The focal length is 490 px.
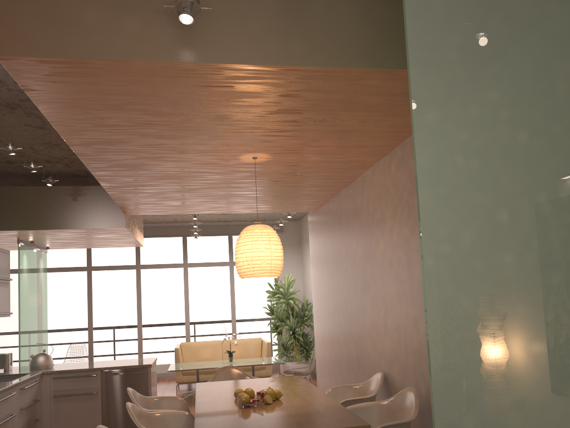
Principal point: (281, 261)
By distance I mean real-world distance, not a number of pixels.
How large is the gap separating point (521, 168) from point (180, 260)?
32.3 ft

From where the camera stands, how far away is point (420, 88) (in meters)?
1.54

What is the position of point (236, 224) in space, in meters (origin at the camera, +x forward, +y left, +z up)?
(11.23, 1.03, 0.86)

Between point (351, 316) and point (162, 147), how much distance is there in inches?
110

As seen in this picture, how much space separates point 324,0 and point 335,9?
76mm

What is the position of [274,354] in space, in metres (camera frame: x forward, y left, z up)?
(11.11, 0.15, -2.10)

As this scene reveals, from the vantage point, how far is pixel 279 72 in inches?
104

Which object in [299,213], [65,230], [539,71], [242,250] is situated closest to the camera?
[539,71]

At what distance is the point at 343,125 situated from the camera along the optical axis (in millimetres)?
3525

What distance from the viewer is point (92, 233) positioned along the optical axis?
6861 mm

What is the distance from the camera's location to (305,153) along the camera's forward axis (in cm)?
416

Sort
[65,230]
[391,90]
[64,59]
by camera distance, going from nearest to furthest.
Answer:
[64,59]
[391,90]
[65,230]

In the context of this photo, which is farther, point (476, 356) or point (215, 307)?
point (215, 307)

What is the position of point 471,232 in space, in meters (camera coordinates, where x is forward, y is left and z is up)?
(1.53, -0.59, 0.09)

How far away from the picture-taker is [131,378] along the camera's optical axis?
5.68m

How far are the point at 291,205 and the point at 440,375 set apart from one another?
16.7 feet

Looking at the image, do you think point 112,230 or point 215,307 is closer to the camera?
point 112,230

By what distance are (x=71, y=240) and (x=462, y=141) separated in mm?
6966

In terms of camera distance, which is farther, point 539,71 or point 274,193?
point 274,193

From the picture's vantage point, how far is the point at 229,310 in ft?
36.2

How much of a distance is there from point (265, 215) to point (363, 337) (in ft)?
19.4

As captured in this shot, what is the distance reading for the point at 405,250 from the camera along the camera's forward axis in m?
3.99

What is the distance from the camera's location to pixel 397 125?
3578 mm
